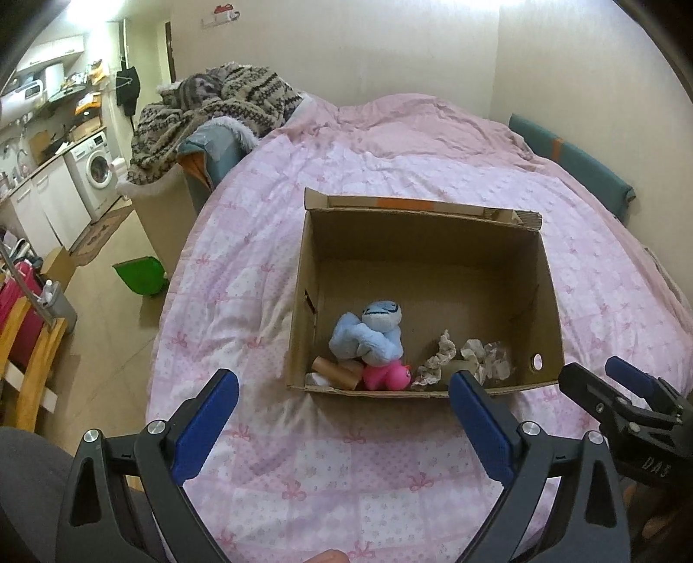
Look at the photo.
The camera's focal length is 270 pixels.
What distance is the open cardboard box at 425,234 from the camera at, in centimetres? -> Approx. 30.0 centimetres
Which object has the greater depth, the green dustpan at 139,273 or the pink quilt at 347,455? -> The green dustpan
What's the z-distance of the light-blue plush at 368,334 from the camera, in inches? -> Approx. 9.5 inches
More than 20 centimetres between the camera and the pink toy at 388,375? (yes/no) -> Yes
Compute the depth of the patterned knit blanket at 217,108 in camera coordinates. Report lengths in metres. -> Approx. 0.507 metres
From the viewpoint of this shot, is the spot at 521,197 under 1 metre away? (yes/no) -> Yes
